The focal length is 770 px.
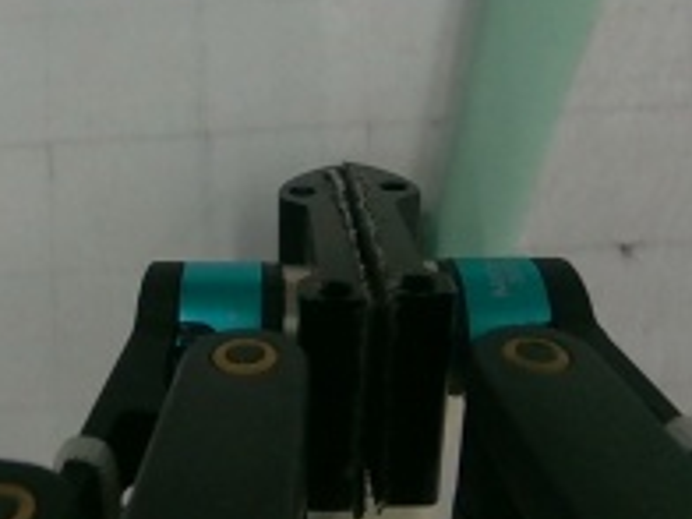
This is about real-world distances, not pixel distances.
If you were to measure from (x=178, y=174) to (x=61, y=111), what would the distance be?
0.067ft

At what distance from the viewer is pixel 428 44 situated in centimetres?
11.2

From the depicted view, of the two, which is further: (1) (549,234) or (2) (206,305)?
(1) (549,234)

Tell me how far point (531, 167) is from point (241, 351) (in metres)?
0.06

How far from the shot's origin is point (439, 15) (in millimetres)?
112

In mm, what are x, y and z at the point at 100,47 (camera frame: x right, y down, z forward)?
(-37, -32, 111)

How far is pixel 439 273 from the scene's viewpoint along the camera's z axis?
0.07 meters

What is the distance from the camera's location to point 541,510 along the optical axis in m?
0.06

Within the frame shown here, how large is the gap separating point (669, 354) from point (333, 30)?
66 millimetres

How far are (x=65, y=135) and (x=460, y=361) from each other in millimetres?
70

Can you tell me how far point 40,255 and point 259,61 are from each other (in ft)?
0.14

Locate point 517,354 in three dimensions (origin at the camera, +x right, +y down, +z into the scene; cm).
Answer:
(1.4, 0.8, 6.7)

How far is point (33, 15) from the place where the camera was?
11.0 centimetres

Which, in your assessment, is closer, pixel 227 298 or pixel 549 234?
pixel 227 298

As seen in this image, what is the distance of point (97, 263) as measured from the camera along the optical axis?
11.1 cm

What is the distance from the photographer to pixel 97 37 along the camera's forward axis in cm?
11.1

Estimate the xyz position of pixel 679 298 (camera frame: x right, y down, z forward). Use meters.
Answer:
(0.046, 0.005, 0.114)

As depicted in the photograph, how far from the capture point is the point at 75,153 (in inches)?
4.37

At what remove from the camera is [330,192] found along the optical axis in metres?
0.09

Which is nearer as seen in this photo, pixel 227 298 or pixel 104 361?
pixel 227 298
